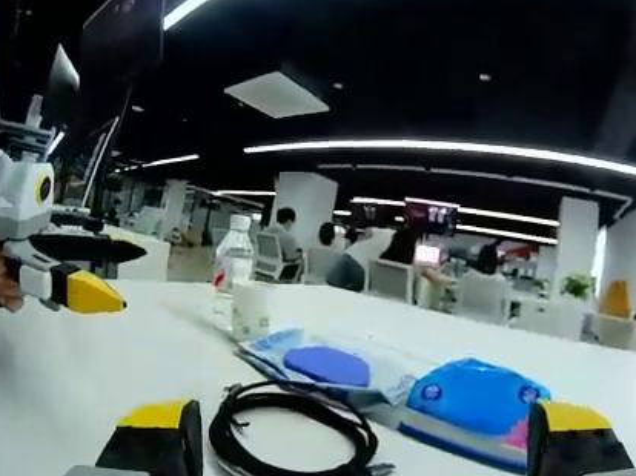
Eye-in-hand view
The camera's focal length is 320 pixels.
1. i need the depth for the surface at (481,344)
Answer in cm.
64 cm.
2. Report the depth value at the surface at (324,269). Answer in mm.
3715 mm.
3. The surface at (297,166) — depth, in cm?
557 cm.
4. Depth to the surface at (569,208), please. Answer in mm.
4357 mm.
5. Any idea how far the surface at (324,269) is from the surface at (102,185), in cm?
305 cm.
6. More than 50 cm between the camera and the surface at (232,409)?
Nope.
